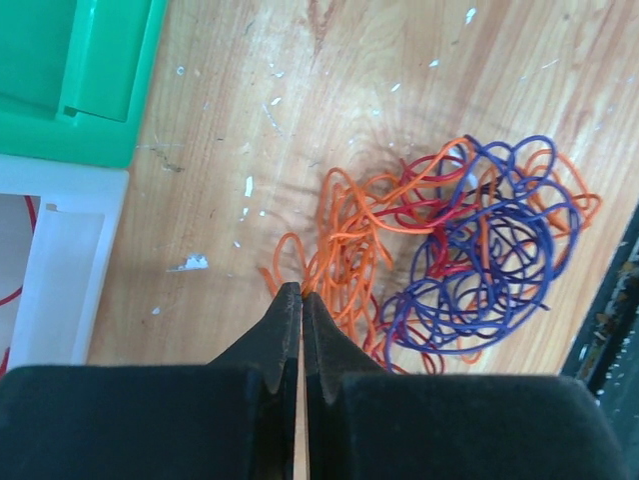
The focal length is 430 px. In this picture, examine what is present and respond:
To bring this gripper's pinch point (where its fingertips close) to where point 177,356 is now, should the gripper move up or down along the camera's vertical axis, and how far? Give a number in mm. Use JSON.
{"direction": "down", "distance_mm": 35}

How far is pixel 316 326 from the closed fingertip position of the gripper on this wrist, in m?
0.043

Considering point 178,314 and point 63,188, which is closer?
point 63,188

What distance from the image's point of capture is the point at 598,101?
22.4cm

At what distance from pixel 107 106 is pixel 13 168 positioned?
3.4 cm

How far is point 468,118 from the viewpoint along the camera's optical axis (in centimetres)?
20.8

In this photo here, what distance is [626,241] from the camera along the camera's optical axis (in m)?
0.260

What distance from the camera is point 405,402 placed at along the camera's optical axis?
33 millimetres

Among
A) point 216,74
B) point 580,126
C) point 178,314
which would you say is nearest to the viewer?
point 216,74

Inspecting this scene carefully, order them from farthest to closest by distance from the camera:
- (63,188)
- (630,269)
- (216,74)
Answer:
(630,269) > (216,74) > (63,188)

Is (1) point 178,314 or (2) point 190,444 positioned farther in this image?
(1) point 178,314

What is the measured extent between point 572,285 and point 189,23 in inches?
9.49

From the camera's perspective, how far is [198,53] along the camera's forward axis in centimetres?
17.2

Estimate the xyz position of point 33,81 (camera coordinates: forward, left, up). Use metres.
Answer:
(0.156, 0.107, 0.059)

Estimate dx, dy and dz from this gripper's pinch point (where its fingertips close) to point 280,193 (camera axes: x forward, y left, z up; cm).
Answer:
(4.5, 1.2, 4.1)

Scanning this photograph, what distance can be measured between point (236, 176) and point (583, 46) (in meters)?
0.180

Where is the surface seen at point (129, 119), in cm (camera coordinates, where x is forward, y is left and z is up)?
(13.9, 6.3, 4.0)

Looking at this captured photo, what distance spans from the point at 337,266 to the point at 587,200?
5.60 inches

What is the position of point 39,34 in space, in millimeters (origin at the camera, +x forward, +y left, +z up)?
(154, 103, 76)

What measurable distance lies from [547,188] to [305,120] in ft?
0.432

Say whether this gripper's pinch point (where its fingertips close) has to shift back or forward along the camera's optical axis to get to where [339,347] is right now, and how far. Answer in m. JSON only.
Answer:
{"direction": "back", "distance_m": 0.057}

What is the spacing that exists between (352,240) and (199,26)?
0.110 meters

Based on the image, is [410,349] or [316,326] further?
[410,349]

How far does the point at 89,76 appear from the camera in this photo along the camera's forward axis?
125 millimetres

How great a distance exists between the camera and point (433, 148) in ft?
0.681

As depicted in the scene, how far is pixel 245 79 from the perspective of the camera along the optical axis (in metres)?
0.178

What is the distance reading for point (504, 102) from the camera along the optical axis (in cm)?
21.1
